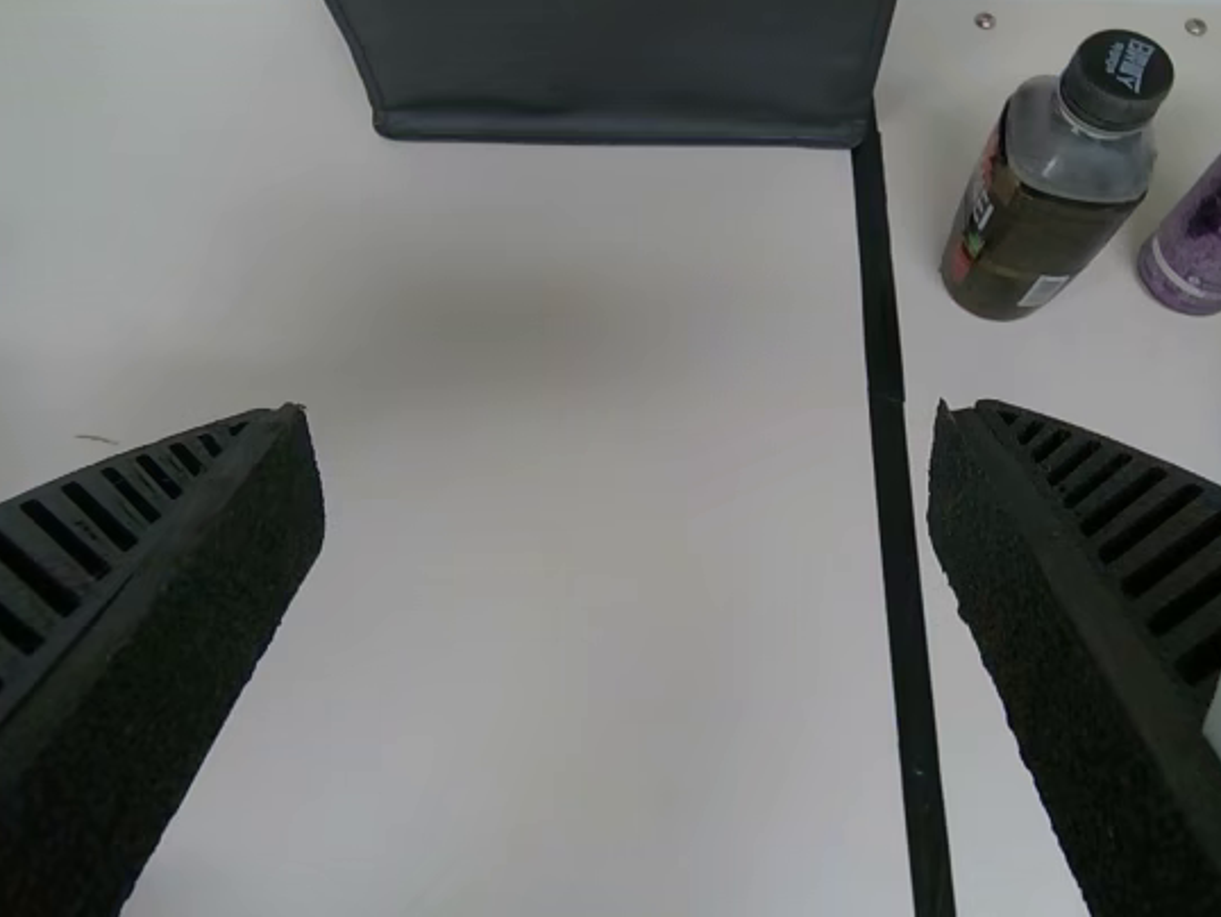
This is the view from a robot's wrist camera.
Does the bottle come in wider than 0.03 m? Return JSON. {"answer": true}
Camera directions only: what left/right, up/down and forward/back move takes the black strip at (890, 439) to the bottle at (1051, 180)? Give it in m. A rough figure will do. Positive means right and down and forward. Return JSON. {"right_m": 0.05, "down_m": -0.12, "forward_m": -0.08}
